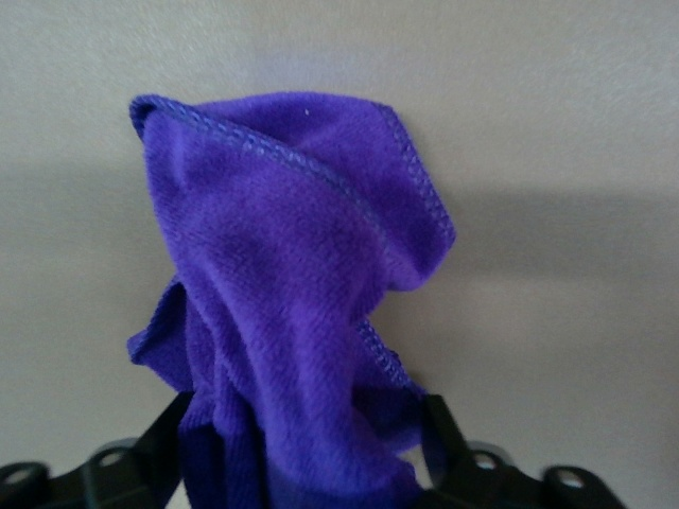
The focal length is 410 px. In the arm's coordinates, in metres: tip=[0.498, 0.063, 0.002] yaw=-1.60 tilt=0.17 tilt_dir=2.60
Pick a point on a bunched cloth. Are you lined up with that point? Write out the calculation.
Bunched cloth: pixel (285, 287)
Going straight down, the gripper lands at: (317, 393)
Gap right in the picture ≈ 0.002 m
Gap up in the picture ≈ 0.068 m
Picture right, in the arm's axes = (cos(yaw), sin(yaw)) = (cos(-1.60), sin(-1.60)) = (-0.029, -1.000)
Picture up, in the arm's axes = (-sin(yaw), cos(yaw)) = (1.000, -0.029)
Move = gap right × picture right + gap up × picture up = 0.002 × (-0.029, -1.000) + 0.068 × (1.000, -0.029) = (0.068, -0.004) m
Goal = tip + move = (0.498, 0.063) + (0.068, -0.004) = (0.566, 0.059) m
Length of the move = √(0.068² + (-0.004)²) = 0.068 m
Lined up (within 0.02 m)? 0.068 ≥ 0.02, so no
